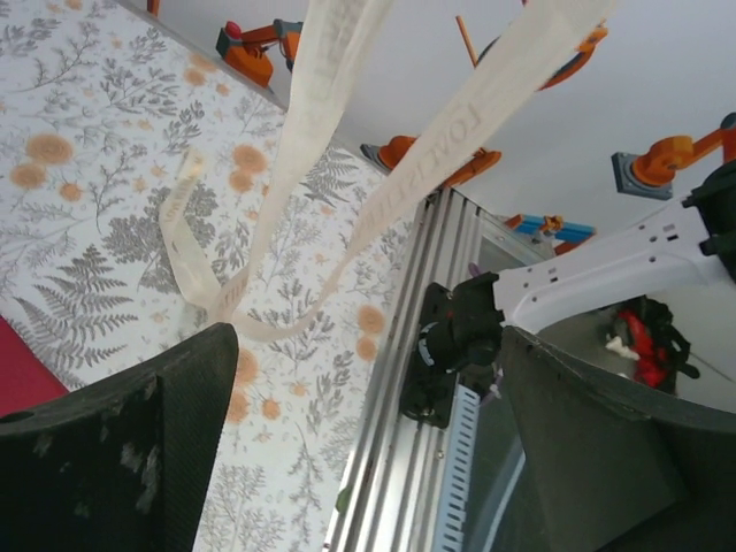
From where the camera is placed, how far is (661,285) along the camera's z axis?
0.379m

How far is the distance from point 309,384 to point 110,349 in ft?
0.660

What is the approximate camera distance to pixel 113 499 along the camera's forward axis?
0.077 metres

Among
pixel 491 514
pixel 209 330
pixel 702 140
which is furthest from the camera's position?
pixel 702 140

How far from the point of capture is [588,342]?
0.782m

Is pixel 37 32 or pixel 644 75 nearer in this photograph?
pixel 37 32

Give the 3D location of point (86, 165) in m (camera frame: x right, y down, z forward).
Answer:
(-0.300, -0.121, 0.484)

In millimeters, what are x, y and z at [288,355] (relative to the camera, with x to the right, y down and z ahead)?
(-84, 88, 501)

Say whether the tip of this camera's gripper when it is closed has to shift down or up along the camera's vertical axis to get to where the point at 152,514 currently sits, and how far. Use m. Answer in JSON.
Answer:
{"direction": "down", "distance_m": 0.030}

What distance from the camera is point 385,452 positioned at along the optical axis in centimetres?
50.8

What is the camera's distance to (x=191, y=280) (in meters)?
0.485

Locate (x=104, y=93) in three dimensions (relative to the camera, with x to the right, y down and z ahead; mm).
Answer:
(-310, -219, 532)

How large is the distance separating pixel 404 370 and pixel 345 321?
0.323ft

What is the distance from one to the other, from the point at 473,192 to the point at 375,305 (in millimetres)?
320

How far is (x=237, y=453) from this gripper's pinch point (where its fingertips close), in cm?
34.3

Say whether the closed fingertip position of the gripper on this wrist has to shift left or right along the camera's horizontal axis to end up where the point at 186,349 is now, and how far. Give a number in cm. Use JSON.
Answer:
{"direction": "left", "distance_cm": 4.8}

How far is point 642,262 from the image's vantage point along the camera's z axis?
38.1 cm

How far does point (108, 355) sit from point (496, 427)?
1.558 ft

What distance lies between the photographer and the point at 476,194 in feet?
2.577

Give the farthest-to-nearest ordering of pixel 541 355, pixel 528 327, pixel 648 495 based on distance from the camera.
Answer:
pixel 528 327, pixel 541 355, pixel 648 495

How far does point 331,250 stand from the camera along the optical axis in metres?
0.597

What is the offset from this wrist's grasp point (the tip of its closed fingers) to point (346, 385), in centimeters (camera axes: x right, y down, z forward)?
(-2.1, 10.7, 37.1)

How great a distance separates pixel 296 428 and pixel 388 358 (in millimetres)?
151

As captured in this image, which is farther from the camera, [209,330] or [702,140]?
[702,140]

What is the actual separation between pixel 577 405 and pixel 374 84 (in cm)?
66.9

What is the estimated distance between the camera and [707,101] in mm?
568

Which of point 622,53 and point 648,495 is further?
point 622,53
